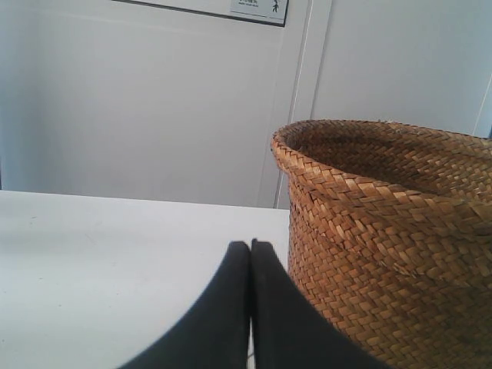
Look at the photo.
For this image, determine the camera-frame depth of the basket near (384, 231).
0.240 metres
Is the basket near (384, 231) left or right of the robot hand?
right
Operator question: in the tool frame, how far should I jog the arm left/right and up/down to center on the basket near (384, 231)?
0.086 metres right / 0.050 metres down
